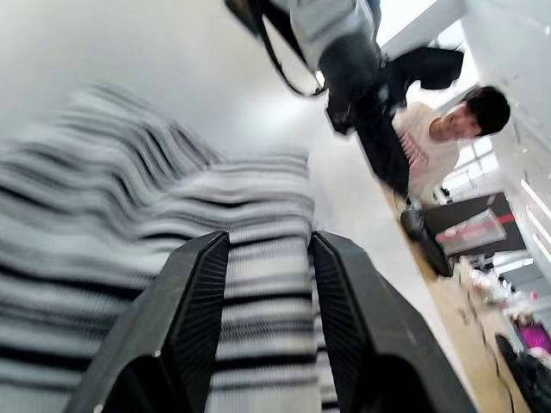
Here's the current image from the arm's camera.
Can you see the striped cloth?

yes

